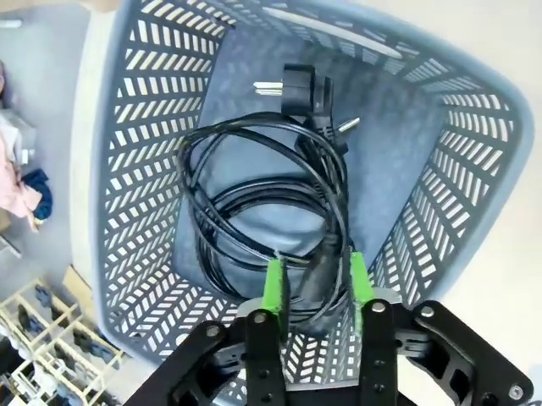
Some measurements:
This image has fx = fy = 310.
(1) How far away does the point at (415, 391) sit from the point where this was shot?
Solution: 32.8 cm
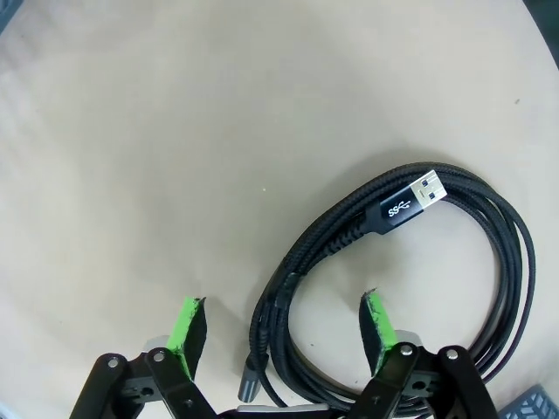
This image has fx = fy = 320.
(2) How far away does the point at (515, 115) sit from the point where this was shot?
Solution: 12.5 cm
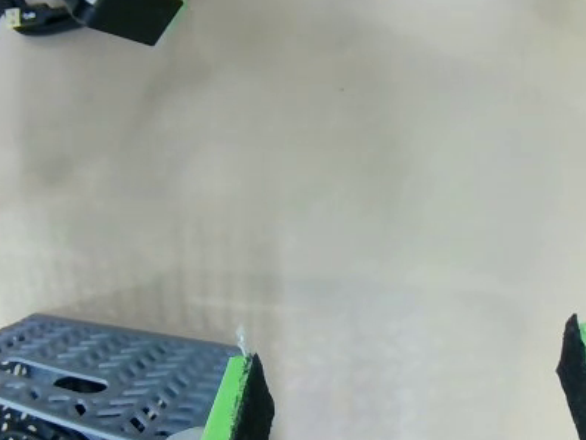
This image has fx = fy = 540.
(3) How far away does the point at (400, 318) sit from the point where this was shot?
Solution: 30.2 cm
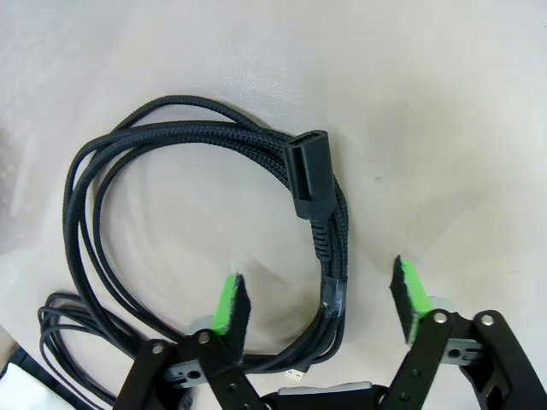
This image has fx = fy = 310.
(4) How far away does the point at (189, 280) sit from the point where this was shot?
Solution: 17.4 cm
